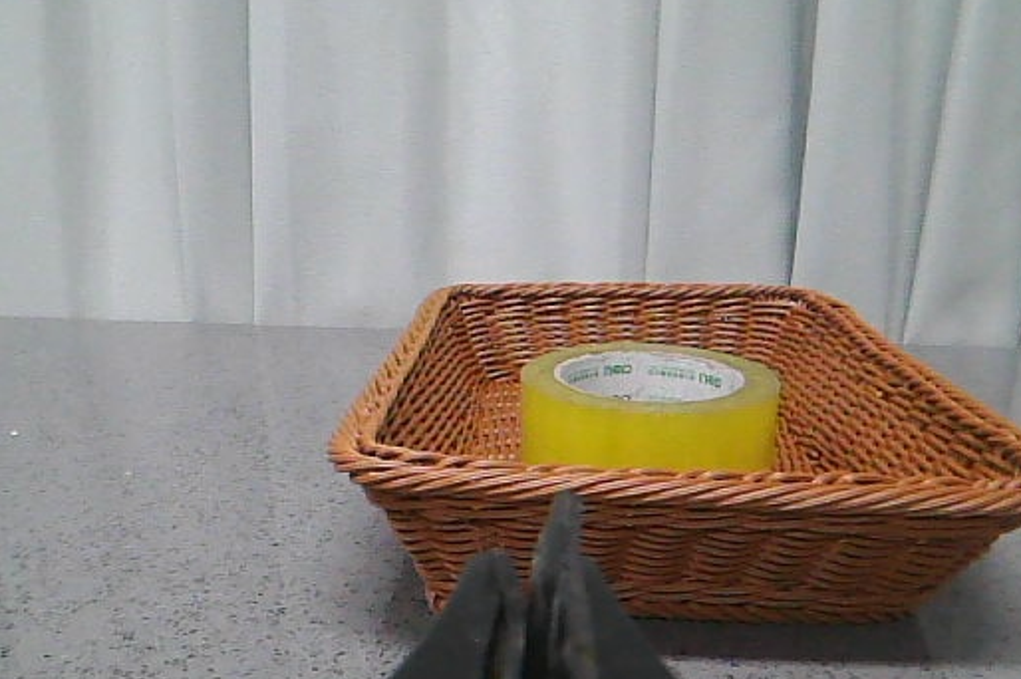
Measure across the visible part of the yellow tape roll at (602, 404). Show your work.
Real size ~ 10.4 cm
Edge pixels: (520, 402), (776, 409)
Apparent size = sqrt((776 - 520)**2 + (409 - 402)**2) = 256 px
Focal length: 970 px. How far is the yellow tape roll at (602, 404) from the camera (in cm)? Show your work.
Depth = focal length * real size / apparent size = 970 * 10.4 / 256 = 39.4 cm
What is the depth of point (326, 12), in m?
0.724
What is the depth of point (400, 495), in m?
0.302
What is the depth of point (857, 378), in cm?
47.3
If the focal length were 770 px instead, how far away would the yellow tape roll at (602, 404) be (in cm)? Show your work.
Depth = focal length * real size / apparent size = 770 * 10.4 / 256 = 31.3 cm
